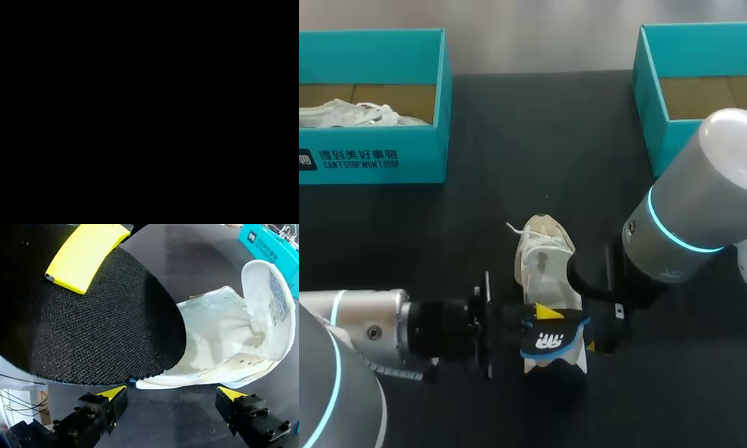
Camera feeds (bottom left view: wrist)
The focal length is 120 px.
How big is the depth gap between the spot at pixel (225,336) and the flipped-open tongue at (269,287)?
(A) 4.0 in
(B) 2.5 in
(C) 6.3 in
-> (A) 4.0 in
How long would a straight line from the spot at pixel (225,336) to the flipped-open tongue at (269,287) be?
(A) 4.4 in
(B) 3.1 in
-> (A) 4.4 in
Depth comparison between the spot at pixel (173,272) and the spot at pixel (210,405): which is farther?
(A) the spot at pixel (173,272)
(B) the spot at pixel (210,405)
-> (A) the spot at pixel (173,272)
